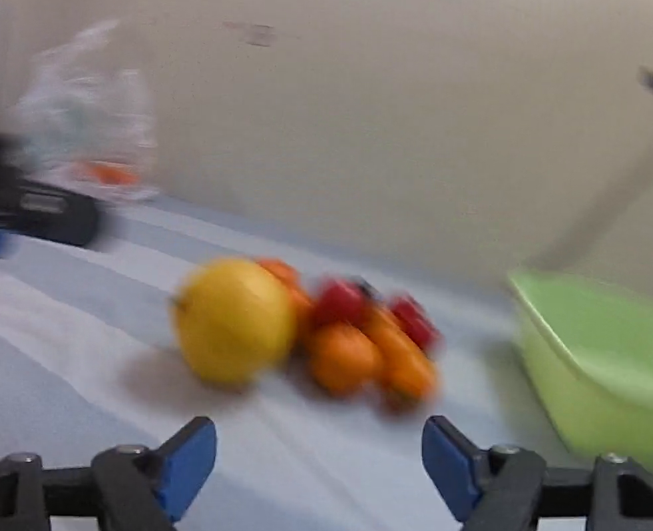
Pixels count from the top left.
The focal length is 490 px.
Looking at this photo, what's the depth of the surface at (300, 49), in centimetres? 51.5
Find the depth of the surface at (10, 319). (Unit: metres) 0.268
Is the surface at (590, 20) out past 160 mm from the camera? yes
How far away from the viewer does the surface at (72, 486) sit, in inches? 2.9
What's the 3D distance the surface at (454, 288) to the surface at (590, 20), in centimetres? 31.3
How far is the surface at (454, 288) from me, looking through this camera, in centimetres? 48.8
